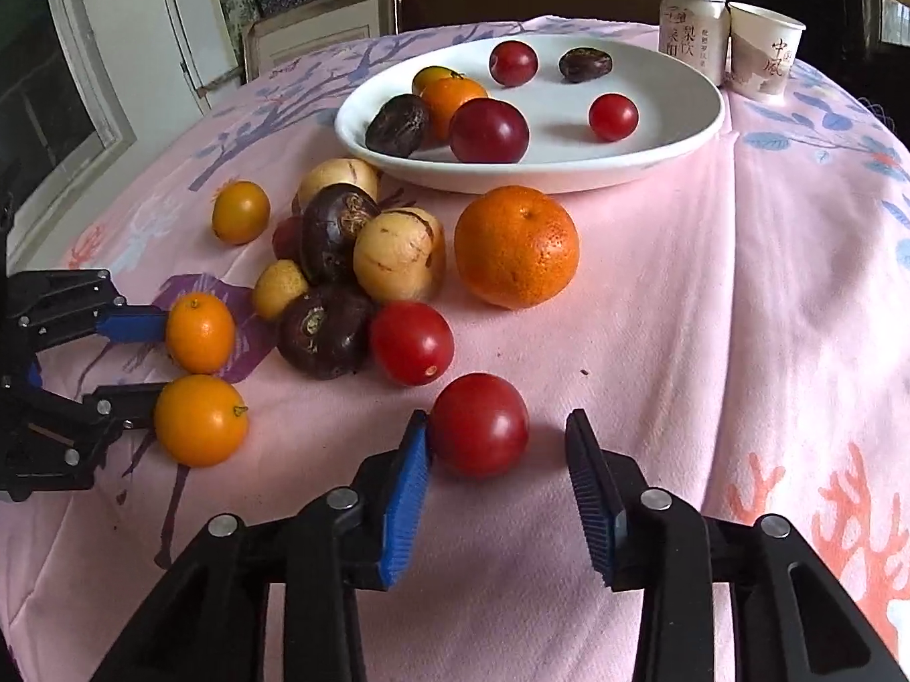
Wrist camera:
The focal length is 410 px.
**Question:** Can you estimate how far the drink can at [693, 32] is from the red tomato at [479, 423], in meters? Reply in plain English.
**Answer:** Estimated: 0.346m.

**Question:** Looking at the red tomato, how wide is it, in meters? Reply in plain English.
**Answer:** Close to 0.028m.

**Question:** Which object, the red tomato or the drink can, has more distance to the camera? Reply in plain English.
**Answer:** Looks like the drink can.

